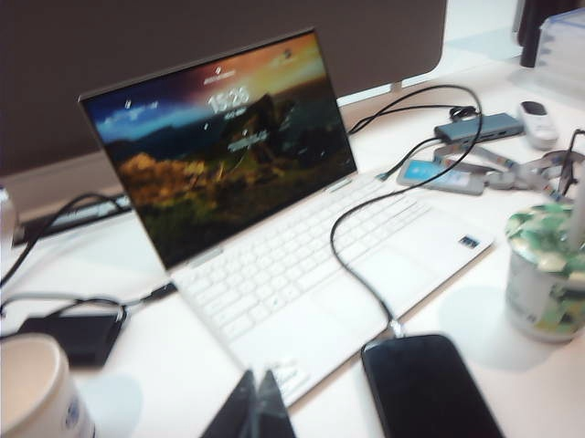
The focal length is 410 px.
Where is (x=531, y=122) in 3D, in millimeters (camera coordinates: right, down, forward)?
(341, -144, 616)

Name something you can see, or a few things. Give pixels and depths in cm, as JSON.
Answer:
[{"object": "charger plug", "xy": [395, 329], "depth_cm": 36.4}]

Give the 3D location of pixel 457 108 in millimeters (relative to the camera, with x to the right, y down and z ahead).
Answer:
(266, -190, 705)

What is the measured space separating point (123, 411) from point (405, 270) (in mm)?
283

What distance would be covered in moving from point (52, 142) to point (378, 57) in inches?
21.64

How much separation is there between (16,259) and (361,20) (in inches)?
24.32

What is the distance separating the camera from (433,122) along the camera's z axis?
2.292 ft

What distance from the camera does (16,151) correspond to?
22.77 inches

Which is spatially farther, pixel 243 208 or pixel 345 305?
pixel 243 208

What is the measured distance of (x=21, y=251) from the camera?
517mm

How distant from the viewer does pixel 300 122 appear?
52.4 centimetres

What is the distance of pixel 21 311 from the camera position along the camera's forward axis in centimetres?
43.4

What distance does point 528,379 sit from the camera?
1.077ft

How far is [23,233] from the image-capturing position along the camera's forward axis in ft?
1.792

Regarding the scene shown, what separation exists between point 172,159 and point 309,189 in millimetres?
181

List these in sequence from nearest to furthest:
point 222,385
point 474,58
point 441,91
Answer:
1. point 222,385
2. point 441,91
3. point 474,58

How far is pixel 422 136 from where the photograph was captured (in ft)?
2.176

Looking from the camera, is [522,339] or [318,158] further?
[318,158]
